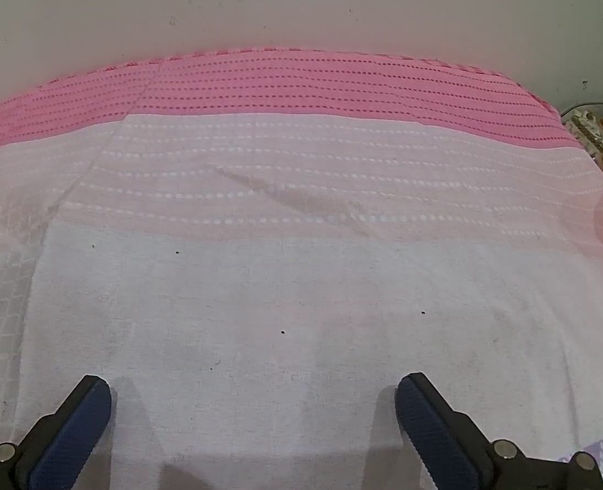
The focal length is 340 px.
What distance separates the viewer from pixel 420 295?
13.7cm

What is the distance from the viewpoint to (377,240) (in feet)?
0.509

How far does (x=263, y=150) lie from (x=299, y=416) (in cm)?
14.9

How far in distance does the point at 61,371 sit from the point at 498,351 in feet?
0.554

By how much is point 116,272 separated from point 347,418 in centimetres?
10.4

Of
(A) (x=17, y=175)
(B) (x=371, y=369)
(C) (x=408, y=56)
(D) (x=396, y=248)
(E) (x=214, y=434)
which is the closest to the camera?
(E) (x=214, y=434)

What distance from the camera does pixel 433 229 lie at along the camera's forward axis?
0.166 m

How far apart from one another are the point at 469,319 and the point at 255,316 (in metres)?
0.091

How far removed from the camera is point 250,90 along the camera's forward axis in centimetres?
25.8

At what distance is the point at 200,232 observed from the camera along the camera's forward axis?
0.147 meters

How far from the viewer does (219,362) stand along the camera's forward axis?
0.358ft

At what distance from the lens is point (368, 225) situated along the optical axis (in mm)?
161

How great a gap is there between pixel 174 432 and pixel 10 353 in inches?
3.18

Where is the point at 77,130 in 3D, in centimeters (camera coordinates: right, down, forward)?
(-16.8, -9.5, 21.2)

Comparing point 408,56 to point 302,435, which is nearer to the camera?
point 302,435

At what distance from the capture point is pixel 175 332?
0.374ft

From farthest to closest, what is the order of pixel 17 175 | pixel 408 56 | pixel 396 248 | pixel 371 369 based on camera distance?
1. pixel 408 56
2. pixel 17 175
3. pixel 396 248
4. pixel 371 369

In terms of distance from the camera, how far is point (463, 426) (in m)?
0.072

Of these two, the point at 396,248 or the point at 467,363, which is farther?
the point at 396,248

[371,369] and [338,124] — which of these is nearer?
[371,369]

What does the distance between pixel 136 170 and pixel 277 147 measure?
84 mm

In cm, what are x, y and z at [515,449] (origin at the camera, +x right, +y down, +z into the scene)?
(5.5, 4.6, 5.9)

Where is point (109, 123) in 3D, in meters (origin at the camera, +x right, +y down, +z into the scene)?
(-0.140, -0.096, 0.216)
